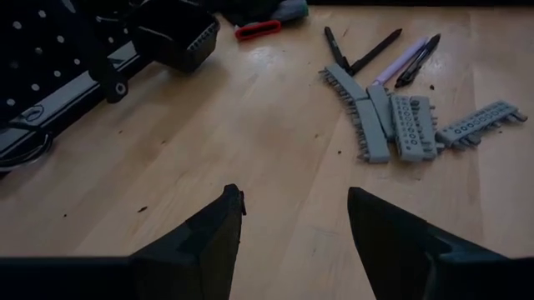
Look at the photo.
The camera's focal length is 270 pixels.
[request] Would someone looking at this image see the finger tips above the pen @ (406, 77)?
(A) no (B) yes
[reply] A
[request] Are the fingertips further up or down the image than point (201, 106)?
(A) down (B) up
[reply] A
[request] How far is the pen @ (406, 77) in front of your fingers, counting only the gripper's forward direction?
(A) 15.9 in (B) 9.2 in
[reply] B
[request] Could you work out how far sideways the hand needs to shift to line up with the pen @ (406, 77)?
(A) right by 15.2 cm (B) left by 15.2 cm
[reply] A
